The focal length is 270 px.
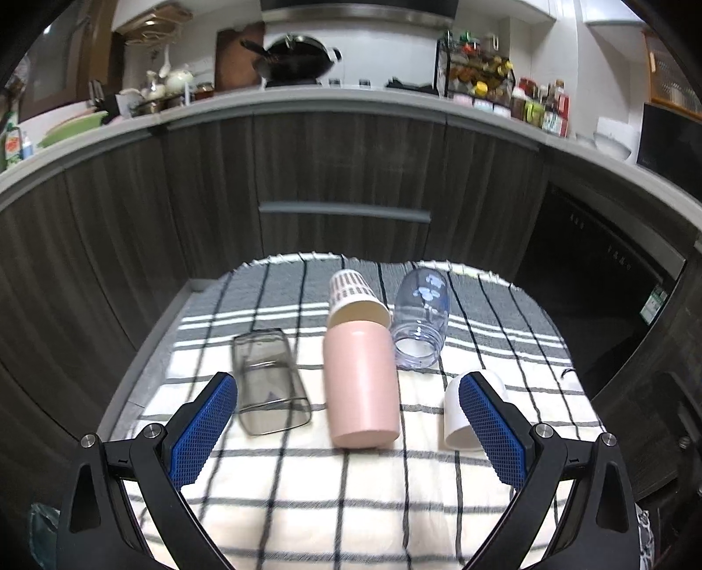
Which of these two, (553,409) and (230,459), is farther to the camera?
(553,409)

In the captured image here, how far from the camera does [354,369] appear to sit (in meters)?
0.23

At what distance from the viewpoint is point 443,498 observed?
0.599 ft

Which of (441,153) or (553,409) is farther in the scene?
(441,153)

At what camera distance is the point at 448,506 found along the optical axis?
176mm

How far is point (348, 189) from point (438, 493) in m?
0.83

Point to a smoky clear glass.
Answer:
(270, 381)

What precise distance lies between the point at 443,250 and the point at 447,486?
864 mm

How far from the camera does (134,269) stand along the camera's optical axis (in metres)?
0.70

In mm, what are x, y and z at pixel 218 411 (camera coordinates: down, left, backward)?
(42, 48, -86)

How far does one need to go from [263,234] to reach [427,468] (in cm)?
90.1

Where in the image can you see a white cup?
(460, 412)

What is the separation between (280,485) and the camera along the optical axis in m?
0.19

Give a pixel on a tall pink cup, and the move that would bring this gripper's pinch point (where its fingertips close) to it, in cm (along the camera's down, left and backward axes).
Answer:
(360, 386), offset (3.9, -1.1, -8.7)

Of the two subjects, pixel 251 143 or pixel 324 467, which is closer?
pixel 324 467

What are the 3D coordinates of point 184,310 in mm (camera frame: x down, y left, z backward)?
(53, 716, -1027)

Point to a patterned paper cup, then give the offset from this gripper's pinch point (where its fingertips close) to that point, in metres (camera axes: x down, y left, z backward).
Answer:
(353,293), offset (-0.039, -0.007, -0.171)

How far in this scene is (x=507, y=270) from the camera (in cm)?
96.1

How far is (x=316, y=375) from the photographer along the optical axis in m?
0.29

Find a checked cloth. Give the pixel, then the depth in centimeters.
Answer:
[351, 491], 19.2 centimeters

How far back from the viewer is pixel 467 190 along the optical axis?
0.79 metres

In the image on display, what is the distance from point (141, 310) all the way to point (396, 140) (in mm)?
1020

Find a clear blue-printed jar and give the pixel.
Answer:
(421, 315)
